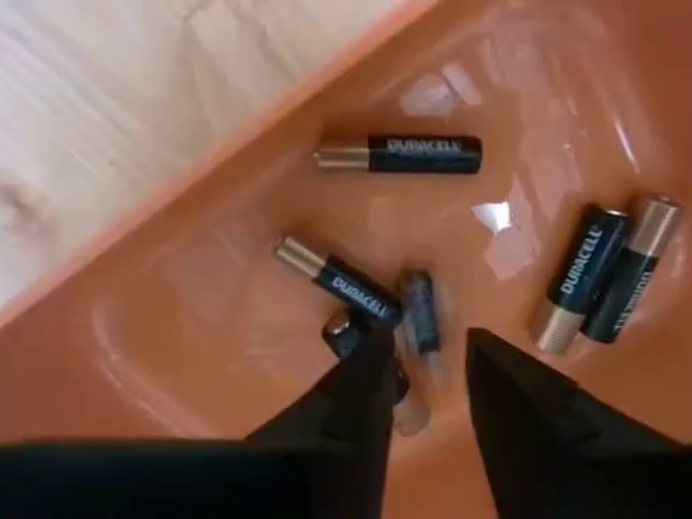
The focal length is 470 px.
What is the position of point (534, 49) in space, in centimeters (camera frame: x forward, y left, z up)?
(11.9, -5.0, 5.5)

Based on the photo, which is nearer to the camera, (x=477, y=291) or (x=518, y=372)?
(x=518, y=372)

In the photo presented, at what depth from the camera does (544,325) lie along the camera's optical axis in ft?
0.465

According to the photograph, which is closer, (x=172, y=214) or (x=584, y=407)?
(x=584, y=407)

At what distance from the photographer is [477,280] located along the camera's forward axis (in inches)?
5.62

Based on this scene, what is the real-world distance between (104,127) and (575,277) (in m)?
0.136

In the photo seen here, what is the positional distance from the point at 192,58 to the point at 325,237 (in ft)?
0.186

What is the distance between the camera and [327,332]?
14.3 cm

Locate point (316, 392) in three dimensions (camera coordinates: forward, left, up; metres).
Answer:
(0.072, 0.004, -0.020)

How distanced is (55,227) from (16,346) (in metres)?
0.034

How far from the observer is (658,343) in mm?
134

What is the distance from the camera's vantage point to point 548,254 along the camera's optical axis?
0.140 m

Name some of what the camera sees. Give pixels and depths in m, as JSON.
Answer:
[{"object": "thin dark battery", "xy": [420, 313], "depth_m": 0.142}]

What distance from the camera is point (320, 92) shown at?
4.82 inches

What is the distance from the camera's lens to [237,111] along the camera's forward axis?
125 millimetres

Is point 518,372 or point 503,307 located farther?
point 503,307

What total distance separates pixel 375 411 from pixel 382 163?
0.073 metres

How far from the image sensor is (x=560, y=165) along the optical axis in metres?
0.131
